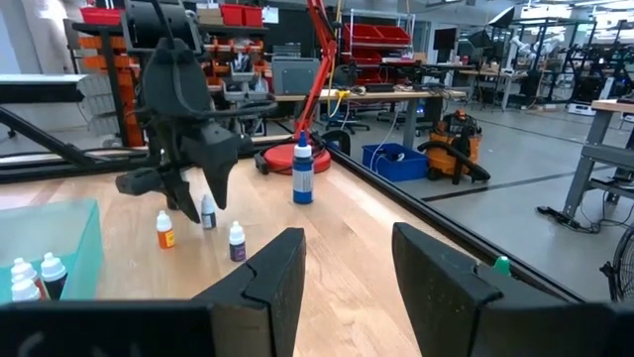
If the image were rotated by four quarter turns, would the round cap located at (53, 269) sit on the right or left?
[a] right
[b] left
b
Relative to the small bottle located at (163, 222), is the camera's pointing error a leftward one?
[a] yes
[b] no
b
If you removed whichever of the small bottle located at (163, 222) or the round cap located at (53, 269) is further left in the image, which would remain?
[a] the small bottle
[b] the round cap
a
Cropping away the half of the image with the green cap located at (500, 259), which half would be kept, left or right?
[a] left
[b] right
a
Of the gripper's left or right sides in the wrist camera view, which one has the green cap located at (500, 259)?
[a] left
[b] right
b
